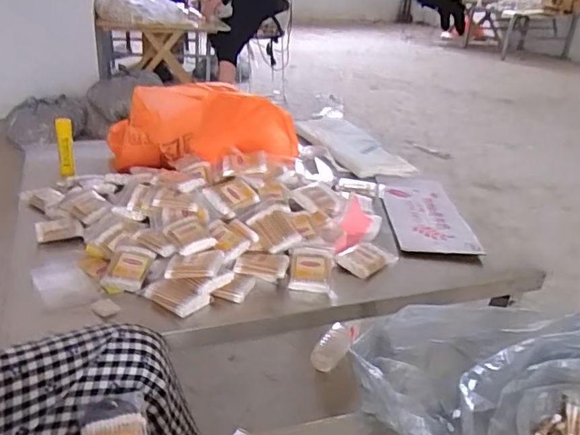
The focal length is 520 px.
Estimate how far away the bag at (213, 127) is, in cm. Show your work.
Opposite edges: (107, 133), (293, 120)
True size ~ 34.0 cm
Apparent size = sqrt((293 - 107)**2 + (133 - 120)**2) = 186 px
Distance = focal length * true size / apparent size = 520 * 34.0 / 186 = 95.1 cm
